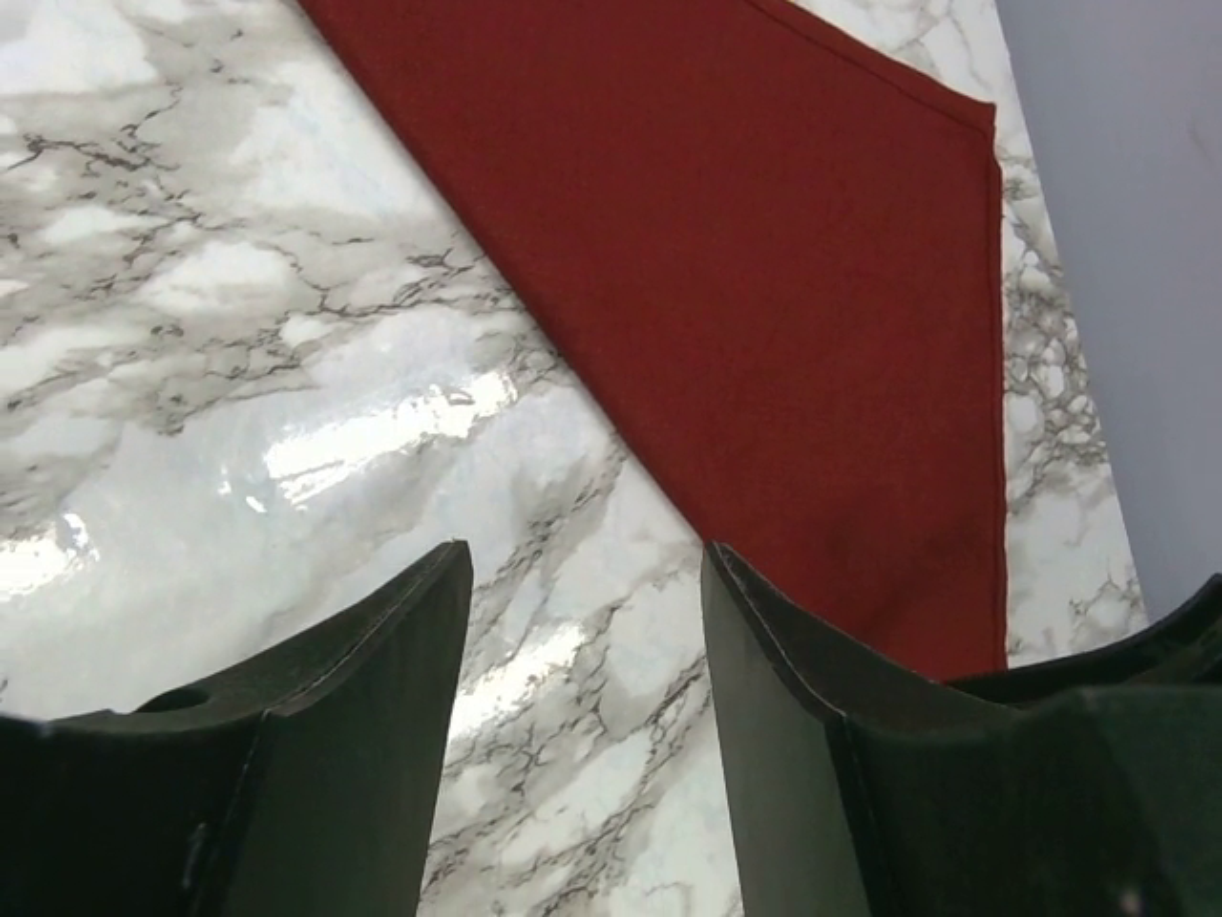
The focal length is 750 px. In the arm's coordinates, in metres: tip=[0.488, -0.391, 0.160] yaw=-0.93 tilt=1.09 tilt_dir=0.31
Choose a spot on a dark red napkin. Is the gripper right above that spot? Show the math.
Dark red napkin: at (739, 211)
Going straight down, the gripper lands at: (397, 559)
Offset right in the picture ≈ 0.150 m
Offset up in the picture ≈ 0.161 m
Picture right, in the arm's axes = (cos(yaw), sin(yaw)) = (cos(-0.93), sin(-0.93)) = (0.598, -0.802)
Picture up, in the arm's axes = (-sin(yaw), cos(yaw)) = (0.802, 0.598)
Move = offset right · picture right + offset up · picture up = 0.150 · (0.598, -0.802) + 0.161 · (0.802, 0.598) = (0.219, -0.024) m
Target = tip + move = (0.488, -0.391) + (0.219, -0.024) = (0.707, -0.415) m
Length of the move = √(0.219² + (-0.024)²) = 0.220 m
Lined up (within 0.02 m)? 0.220 ≥ 0.02, so no
